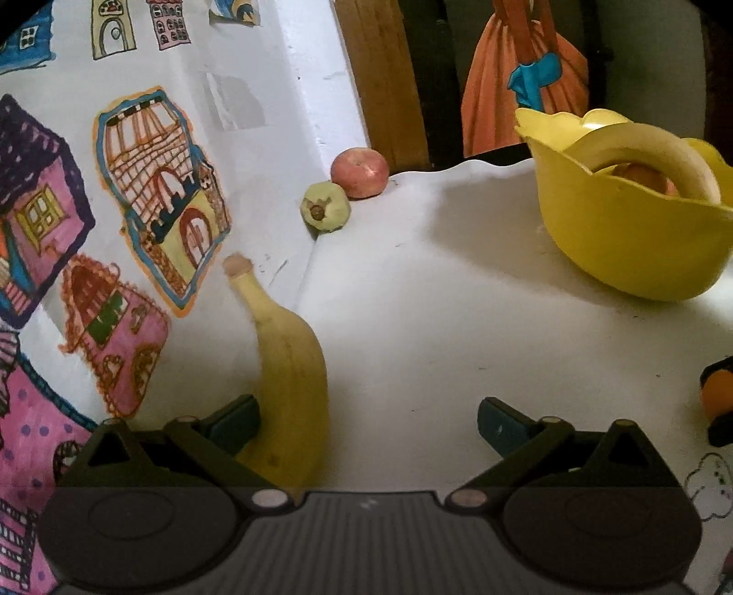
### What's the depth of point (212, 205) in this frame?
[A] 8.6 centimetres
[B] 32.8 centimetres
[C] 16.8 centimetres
[C] 16.8 centimetres

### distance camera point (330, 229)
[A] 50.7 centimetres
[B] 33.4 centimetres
[B] 33.4 centimetres

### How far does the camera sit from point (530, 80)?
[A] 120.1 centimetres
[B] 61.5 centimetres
[B] 61.5 centimetres

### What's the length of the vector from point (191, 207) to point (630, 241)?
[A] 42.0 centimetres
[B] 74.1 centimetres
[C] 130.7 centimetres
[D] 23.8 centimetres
[D] 23.8 centimetres

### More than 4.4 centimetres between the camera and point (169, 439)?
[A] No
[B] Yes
[B] Yes

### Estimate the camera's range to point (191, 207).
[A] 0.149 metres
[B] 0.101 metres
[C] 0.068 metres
[A] 0.149 metres

